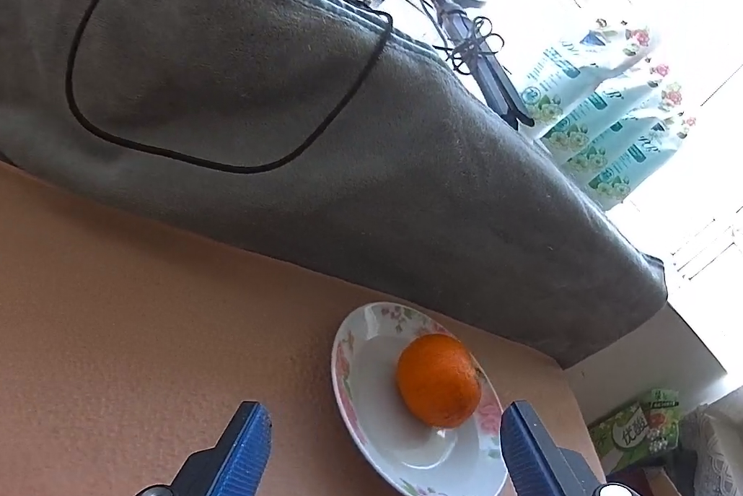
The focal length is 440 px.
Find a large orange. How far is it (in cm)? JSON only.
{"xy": [436, 375], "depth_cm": 31.3}
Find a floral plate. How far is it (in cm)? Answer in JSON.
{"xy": [449, 470], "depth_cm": 32.3}
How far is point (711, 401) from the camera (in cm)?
90.1
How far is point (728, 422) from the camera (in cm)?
120.1
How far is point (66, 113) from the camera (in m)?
0.207
